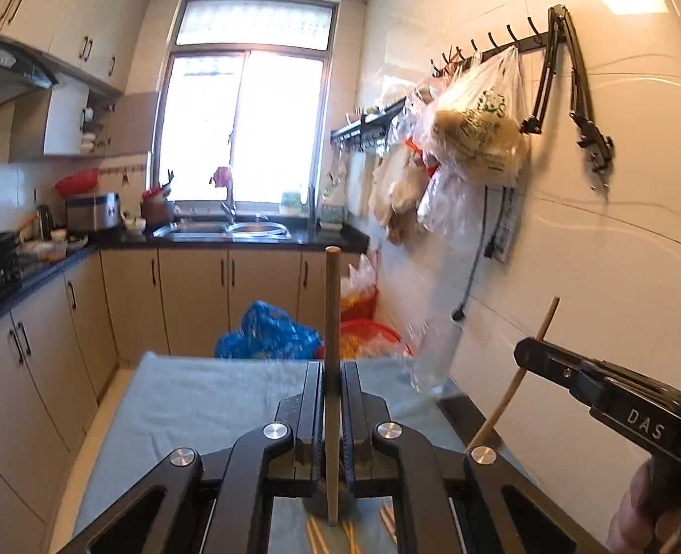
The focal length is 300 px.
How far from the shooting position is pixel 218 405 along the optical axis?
18.99 inches

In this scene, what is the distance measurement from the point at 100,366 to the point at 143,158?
51.52 inches

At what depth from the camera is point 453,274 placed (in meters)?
0.87

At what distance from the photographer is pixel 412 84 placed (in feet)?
3.58

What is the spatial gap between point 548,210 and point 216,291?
143.0cm

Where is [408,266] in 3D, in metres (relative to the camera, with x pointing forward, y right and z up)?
(1.147, 0.262, 0.043)

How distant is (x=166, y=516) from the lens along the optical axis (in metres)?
0.04

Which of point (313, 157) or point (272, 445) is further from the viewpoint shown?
point (313, 157)

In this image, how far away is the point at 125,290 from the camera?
1308mm

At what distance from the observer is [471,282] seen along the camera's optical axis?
2.579ft

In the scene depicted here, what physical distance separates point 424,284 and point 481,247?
1.070 feet

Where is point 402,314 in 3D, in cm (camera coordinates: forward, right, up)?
(118.9, 24.7, -15.0)

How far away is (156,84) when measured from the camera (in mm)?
1429

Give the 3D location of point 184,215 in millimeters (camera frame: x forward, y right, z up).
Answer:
(1785, -1022, 414)

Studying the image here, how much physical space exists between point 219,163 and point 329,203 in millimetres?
806

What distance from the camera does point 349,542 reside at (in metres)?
0.27

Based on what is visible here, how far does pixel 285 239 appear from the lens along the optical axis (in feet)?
5.04

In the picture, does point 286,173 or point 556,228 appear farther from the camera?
point 286,173

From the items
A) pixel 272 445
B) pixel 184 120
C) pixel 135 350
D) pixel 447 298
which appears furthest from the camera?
pixel 184 120

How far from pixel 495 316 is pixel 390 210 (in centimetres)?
57.7

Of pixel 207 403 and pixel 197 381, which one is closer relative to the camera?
pixel 207 403

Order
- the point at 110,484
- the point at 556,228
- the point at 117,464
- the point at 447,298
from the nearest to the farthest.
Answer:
the point at 110,484 < the point at 117,464 < the point at 556,228 < the point at 447,298

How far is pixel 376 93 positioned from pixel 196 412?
1.70 meters
